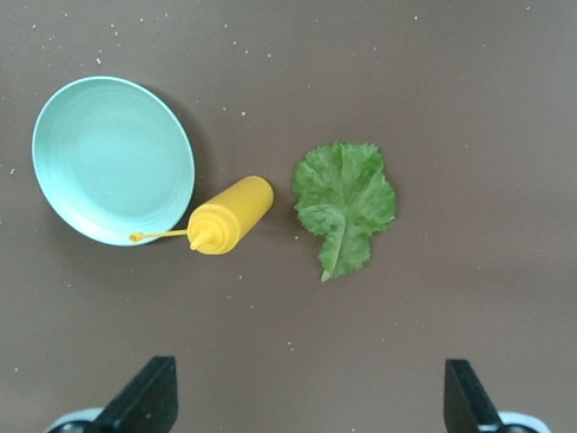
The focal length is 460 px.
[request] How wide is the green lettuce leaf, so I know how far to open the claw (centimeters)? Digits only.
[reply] 11.1
